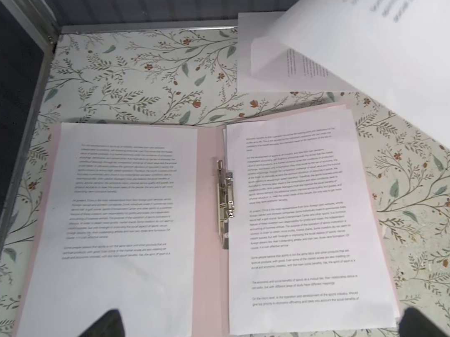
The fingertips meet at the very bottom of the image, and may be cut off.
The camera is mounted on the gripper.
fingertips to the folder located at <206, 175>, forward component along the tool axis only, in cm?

34.0

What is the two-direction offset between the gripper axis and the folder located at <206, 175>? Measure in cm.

left: 8.2, down: 12.9

